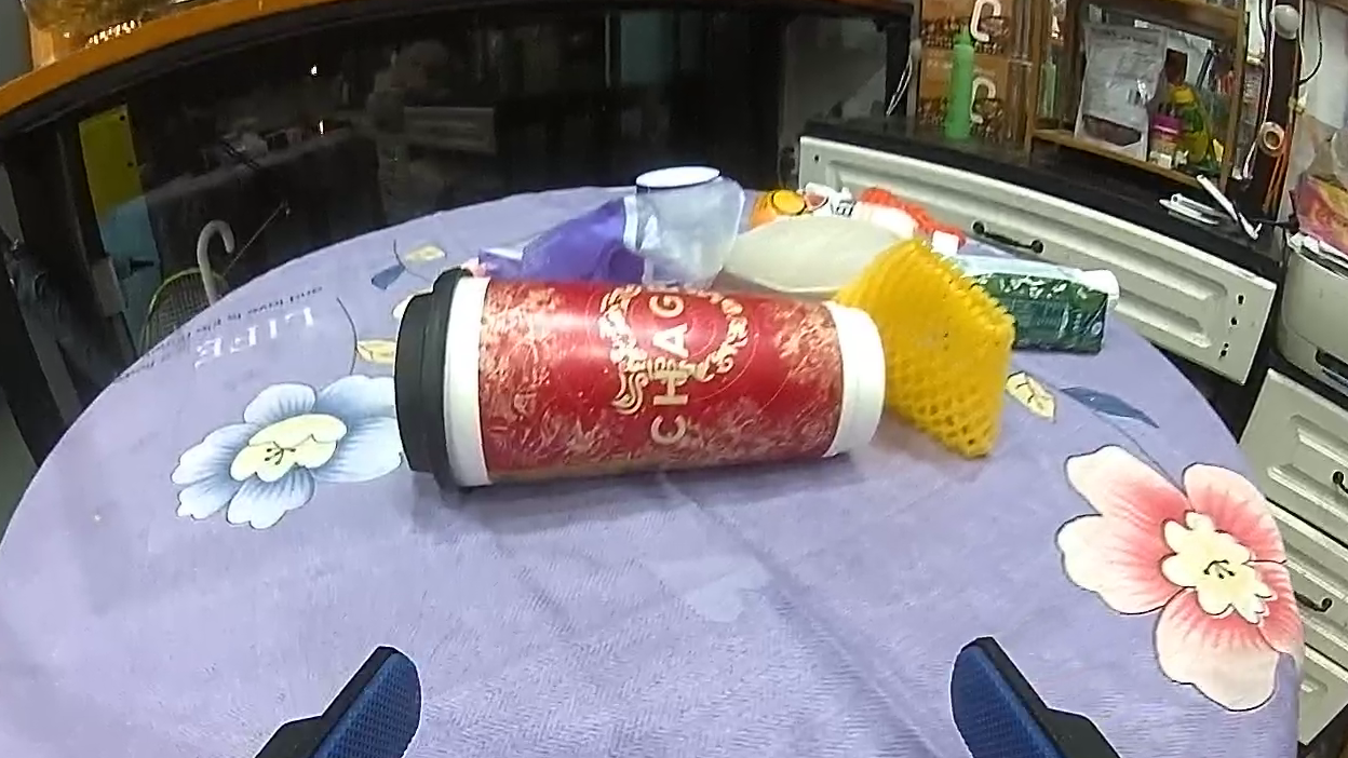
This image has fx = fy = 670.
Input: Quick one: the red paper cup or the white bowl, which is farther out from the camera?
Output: white bowl
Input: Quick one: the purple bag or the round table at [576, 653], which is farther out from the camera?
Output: purple bag
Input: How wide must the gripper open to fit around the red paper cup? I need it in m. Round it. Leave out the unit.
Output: 0.07
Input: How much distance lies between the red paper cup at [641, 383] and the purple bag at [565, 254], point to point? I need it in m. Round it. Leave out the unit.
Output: 0.09
